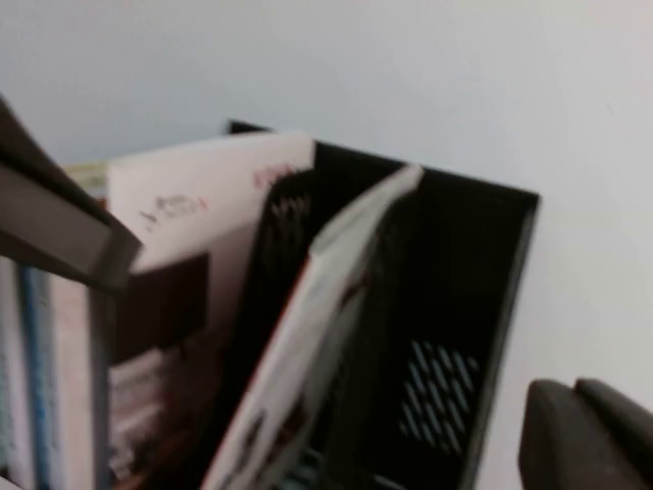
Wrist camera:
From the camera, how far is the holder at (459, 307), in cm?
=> 45.1 cm
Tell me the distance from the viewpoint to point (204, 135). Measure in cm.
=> 51.3 cm
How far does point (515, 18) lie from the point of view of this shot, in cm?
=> 40.6 cm
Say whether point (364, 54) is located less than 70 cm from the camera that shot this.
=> yep
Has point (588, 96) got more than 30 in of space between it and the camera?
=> nope
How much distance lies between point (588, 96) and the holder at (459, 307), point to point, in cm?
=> 16.6 cm
